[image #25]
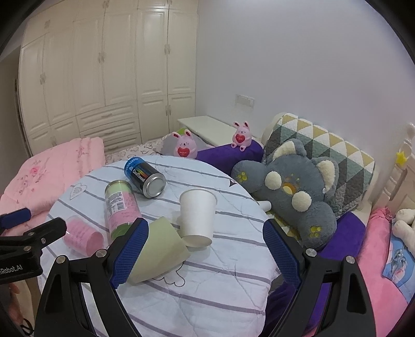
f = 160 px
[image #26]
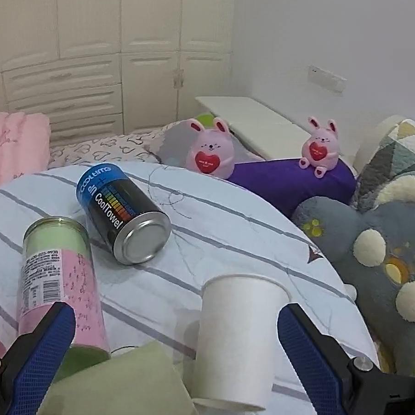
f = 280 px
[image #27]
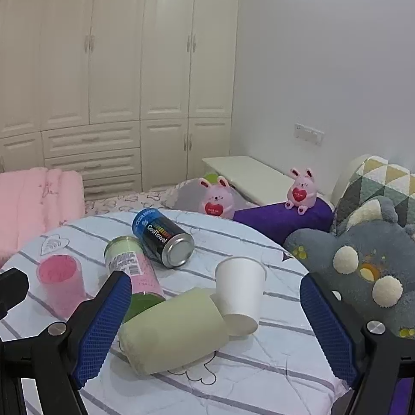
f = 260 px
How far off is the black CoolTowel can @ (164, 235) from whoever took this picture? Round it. Roughly 41 centimetres.
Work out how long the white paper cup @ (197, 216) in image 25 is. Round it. Roughly 10 centimetres.
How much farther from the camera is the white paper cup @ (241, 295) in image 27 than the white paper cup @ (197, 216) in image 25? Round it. 5 centimetres.
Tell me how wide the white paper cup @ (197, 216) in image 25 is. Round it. Roughly 6 centimetres.
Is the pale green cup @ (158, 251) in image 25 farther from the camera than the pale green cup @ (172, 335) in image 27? No.
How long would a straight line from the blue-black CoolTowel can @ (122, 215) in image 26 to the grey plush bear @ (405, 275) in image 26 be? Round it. Roughly 62 centimetres.
